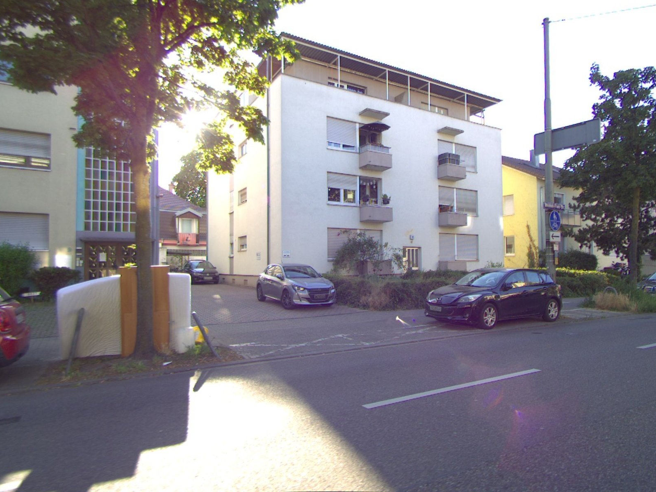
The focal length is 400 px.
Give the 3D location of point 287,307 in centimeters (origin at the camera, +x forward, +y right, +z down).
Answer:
(1332, -133, 194)

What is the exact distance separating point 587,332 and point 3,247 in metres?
16.7

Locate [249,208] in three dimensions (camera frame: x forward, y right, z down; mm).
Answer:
(23292, -4487, -2098)

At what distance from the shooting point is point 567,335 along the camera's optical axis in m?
8.37

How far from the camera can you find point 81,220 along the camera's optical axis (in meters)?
15.1

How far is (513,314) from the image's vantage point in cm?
1041

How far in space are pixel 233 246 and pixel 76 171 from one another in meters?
11.8

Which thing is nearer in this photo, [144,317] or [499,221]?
[144,317]

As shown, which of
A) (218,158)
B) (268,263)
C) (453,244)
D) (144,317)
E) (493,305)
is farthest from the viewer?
(453,244)

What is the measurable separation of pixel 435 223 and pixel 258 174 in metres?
11.0

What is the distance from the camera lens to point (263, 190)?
21.5m

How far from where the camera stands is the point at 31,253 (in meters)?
14.1

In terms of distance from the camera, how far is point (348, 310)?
1258 cm

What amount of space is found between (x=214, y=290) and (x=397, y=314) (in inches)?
406

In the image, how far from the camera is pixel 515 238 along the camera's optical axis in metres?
31.2

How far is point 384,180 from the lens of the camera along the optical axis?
22881mm

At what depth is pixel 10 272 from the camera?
13.0m

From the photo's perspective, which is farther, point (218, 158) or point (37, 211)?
point (37, 211)

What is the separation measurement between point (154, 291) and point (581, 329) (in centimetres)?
917

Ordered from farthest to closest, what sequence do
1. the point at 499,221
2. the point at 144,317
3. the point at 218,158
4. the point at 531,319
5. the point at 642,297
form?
the point at 499,221
the point at 642,297
the point at 531,319
the point at 218,158
the point at 144,317

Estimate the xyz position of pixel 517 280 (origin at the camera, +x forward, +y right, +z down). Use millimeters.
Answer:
(11879, 5621, 979)

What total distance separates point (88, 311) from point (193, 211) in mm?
32244
